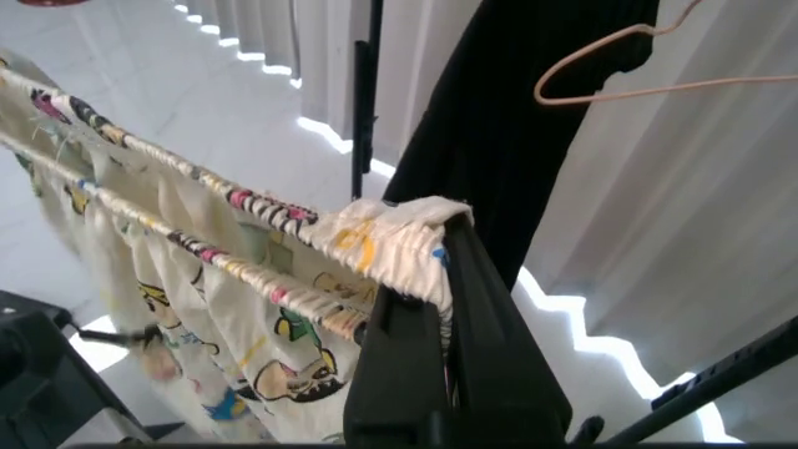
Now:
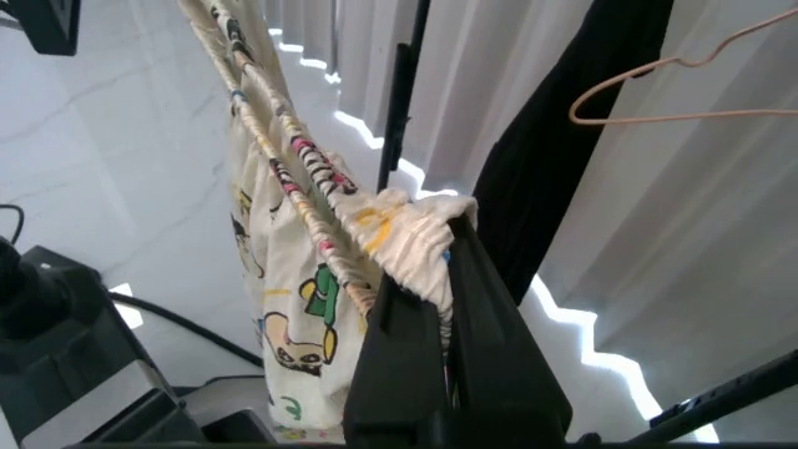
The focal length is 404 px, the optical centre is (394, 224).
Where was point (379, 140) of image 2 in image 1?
[348, 143]
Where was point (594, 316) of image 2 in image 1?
[582, 300]
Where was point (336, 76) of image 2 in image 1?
[300, 81]
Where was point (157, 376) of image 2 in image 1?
[129, 421]
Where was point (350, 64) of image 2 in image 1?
[310, 67]
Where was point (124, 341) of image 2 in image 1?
[89, 389]
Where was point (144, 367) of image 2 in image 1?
[113, 415]
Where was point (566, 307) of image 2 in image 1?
[554, 294]
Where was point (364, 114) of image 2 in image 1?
[329, 117]
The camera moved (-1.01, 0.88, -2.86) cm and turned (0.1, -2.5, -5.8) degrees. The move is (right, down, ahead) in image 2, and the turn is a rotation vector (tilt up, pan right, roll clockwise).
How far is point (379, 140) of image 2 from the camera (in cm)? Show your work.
Match in image 1: (348, 143)
Lens distortion: small
Without the rotation = (348, 143) rotated by (-0.1, 2.5, 5.8) degrees = (374, 141)
Disparity in x = 374 - 379 = -5 px, too small to triangulate
Estimated depth ≈ 164.3 cm
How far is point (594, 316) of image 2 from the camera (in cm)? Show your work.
Match in image 1: (582, 300)
Lens distortion: small
Without the rotation = (582, 300) rotated by (-0.1, 2.5, 5.8) degrees = (595, 322)
Disparity in y = 322 - 316 = 6 px, too small to triangulate
Estimated depth ≈ 118.7 cm
